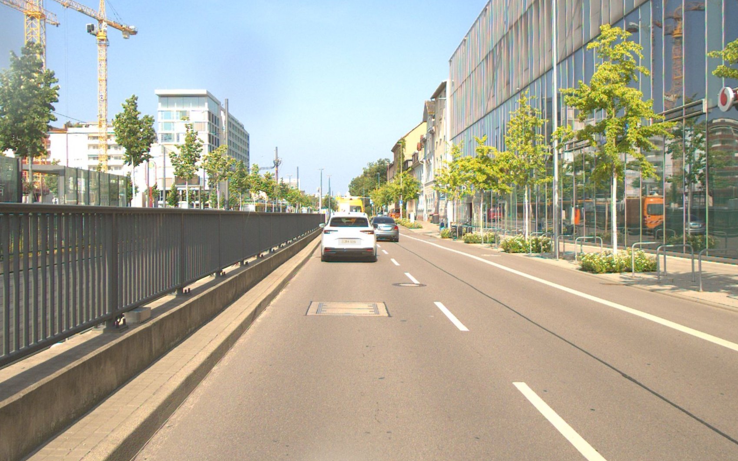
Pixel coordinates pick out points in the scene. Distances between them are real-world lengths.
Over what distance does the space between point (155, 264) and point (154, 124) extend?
79.2 feet

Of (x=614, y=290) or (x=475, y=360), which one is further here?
(x=614, y=290)

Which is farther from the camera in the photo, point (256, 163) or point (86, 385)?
point (256, 163)

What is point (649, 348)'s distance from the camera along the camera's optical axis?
8315 millimetres

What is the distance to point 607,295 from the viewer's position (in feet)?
45.6

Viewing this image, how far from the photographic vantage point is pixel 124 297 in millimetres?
6215

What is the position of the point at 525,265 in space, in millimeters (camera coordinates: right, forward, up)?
(4802, 21682, -1028)

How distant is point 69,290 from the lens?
4971 mm

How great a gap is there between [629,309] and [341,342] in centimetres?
556

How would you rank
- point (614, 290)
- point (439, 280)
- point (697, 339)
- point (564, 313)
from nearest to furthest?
point (697, 339), point (564, 313), point (614, 290), point (439, 280)

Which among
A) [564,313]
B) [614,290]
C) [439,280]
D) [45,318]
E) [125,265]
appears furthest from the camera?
[439,280]

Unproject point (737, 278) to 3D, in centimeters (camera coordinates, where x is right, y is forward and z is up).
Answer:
(866, 1664, -106)

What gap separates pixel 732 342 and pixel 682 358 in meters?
1.50

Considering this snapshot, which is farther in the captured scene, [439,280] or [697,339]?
[439,280]

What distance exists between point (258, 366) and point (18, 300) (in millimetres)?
3155

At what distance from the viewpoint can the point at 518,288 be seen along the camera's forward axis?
14957 mm

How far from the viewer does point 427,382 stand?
6.49m

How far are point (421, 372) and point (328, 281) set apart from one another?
900 cm

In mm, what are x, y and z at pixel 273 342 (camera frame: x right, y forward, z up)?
(-1142, 8374, -1264)

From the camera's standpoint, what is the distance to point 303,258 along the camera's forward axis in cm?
2168

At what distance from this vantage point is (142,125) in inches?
1162

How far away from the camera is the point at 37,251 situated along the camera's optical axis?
443cm

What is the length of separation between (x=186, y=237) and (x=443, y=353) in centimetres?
340
